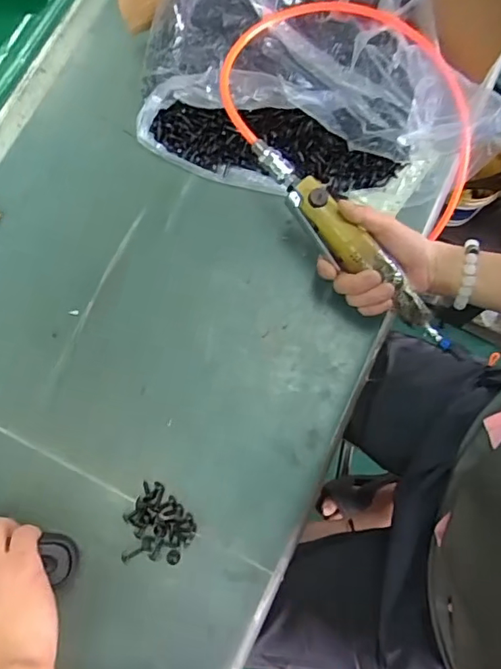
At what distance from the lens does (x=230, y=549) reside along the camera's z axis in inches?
20.72

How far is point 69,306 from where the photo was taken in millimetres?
587

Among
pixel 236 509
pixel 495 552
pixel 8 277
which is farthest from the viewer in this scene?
pixel 8 277

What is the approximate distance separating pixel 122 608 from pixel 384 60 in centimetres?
63.0

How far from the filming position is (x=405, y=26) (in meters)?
0.57

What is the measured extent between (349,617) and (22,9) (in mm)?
947

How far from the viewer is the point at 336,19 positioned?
57.3 cm

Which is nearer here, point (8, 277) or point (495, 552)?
point (495, 552)

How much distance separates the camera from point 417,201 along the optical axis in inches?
22.75

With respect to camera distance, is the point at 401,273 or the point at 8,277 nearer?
the point at 401,273

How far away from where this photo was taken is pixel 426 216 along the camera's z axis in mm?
587

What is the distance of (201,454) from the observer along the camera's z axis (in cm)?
54.6

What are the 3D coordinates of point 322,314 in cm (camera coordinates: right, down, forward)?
(7.8, -2.2, 57.7)

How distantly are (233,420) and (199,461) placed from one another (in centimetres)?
5.4

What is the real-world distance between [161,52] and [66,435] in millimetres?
453

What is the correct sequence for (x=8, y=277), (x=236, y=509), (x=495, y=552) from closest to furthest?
(x=495, y=552) < (x=236, y=509) < (x=8, y=277)

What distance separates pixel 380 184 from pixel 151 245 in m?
0.27

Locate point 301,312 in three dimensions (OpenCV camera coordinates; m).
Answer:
(0.055, -0.025, 0.576)

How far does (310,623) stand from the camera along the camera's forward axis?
62.1 cm

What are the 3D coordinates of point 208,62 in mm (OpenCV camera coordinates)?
(-49, -317, 608)

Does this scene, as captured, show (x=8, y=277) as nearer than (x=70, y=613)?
No

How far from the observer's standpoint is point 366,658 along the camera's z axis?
0.61 m

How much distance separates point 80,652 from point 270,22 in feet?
2.20
